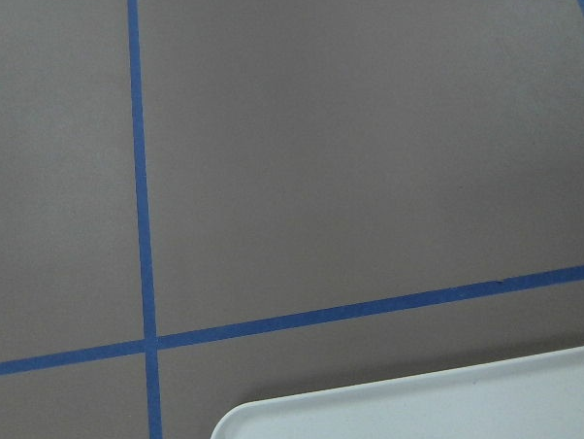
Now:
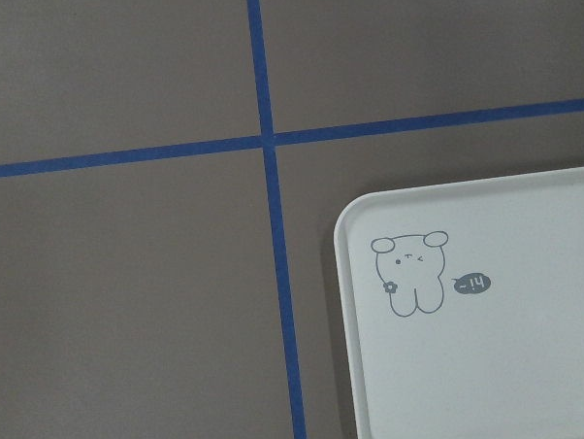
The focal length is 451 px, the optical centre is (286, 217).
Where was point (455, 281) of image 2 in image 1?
out of view
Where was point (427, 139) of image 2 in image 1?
[311, 337]
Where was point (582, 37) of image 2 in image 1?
[464, 221]
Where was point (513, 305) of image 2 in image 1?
out of view
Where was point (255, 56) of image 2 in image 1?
[142, 261]
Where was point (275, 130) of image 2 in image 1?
[159, 333]
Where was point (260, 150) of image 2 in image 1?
[142, 355]
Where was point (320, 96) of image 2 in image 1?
[203, 297]
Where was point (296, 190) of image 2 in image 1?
[176, 399]
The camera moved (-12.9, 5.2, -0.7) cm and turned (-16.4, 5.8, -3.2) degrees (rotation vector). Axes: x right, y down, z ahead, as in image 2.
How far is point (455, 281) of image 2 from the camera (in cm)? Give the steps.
In image 1: out of view, so can't triangulate
Estimated depth: about 35.1 cm
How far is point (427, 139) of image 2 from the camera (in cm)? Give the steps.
In image 1: (311, 337)
Lens distortion: small
With the camera's turn undone = (311, 337) rotated by (16.4, -5.8, 3.2) degrees = (262, 205)
Parallax in x = 262 - 427 = -165 px
Pixels from centre = 262 - 286 = -24 px
Depth = (focal length * move right - pixels from centre * move ahead) / parallax = (451 * (-12.9) - (-24) * (-0.7)) / (-165) = (-5817.9 - 16.8) / (-165) = -5834.7 / (-165) = 35.4 cm
